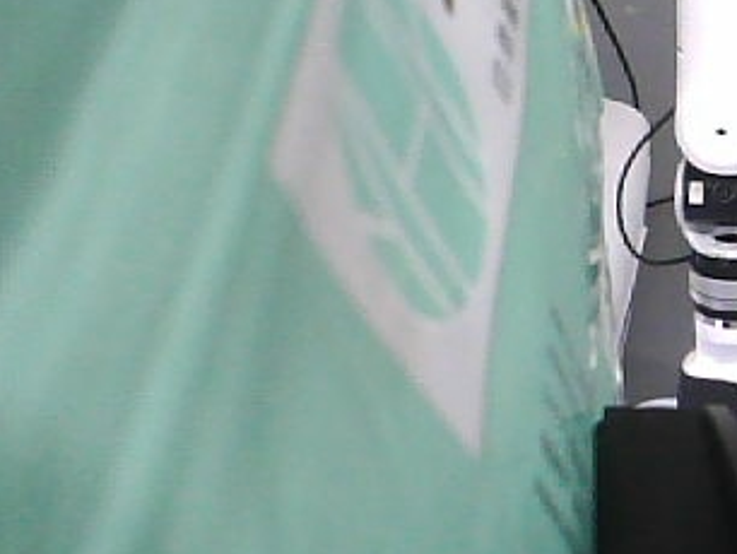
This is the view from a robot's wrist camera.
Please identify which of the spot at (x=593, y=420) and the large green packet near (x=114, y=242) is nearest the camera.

large green packet near (x=114, y=242)

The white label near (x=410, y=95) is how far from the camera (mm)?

80

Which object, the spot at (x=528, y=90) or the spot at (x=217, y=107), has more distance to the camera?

spot at (x=528, y=90)

